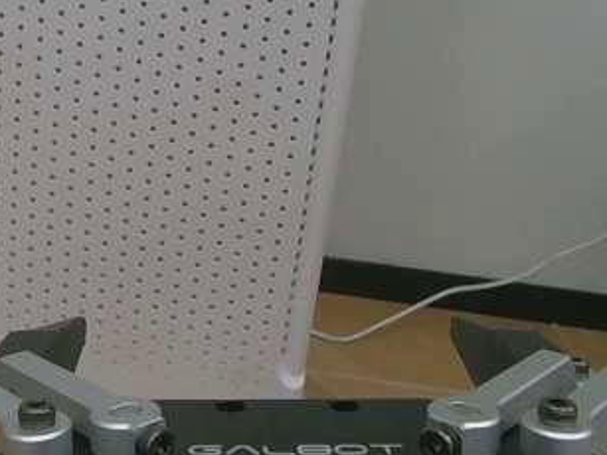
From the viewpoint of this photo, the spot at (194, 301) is 714 mm away.
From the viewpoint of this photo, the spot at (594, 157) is 1188 mm away.
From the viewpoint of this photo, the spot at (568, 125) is 1169 mm away.
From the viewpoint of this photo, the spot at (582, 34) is 1120 mm away.
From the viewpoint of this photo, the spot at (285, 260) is 701 mm away.
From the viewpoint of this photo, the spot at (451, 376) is 1088 mm away.
